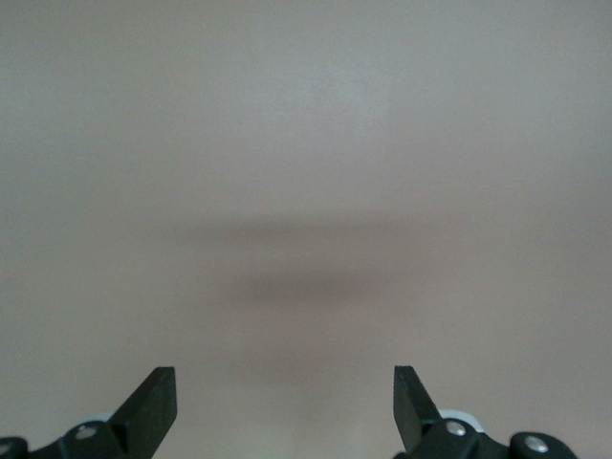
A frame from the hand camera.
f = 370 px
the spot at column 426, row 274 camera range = 22 in
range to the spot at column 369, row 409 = 24 in
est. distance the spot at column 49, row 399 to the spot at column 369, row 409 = 21 in
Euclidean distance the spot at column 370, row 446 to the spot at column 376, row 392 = 4 in
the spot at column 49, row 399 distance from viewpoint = 24 in
